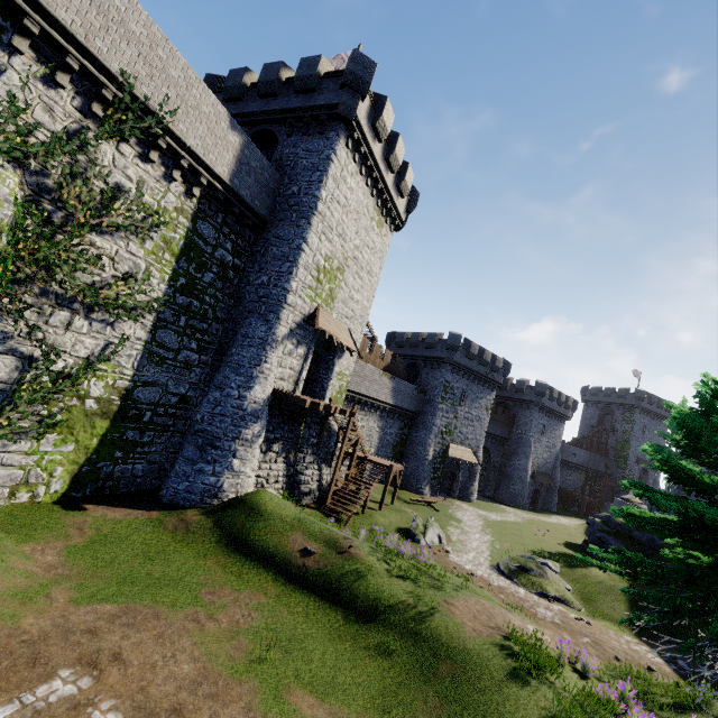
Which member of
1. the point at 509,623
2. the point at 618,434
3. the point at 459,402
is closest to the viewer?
the point at 509,623

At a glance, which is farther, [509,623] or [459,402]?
[459,402]

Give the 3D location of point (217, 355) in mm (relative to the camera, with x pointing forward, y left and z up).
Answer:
(17672, 6986, 193)

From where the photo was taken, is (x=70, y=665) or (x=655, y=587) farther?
(x=655, y=587)

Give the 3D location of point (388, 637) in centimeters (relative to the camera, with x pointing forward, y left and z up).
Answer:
(1075, -89, -835)

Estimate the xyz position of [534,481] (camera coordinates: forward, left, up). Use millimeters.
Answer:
(48969, -23949, -16756)

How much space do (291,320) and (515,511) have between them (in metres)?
40.5

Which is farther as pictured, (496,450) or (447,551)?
(496,450)

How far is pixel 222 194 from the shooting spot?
51.8ft

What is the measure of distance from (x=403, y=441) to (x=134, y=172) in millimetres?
32138

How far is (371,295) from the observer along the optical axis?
25734 mm

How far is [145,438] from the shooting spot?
602 inches

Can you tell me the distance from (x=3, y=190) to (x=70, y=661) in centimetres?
1139

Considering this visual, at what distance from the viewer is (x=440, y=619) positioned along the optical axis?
11.6m

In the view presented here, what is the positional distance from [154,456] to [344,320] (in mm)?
12681

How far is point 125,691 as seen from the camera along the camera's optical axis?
22.2 feet

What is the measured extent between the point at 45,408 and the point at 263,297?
9230 mm

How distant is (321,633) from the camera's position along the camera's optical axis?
34.7 feet

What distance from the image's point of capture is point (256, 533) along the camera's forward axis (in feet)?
46.4

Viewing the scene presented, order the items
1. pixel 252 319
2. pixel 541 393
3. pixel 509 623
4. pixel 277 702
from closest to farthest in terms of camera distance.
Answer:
1. pixel 277 702
2. pixel 509 623
3. pixel 252 319
4. pixel 541 393

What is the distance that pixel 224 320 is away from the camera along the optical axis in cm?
1788

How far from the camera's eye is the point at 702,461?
31.0 ft

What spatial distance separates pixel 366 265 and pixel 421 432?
20.3 metres
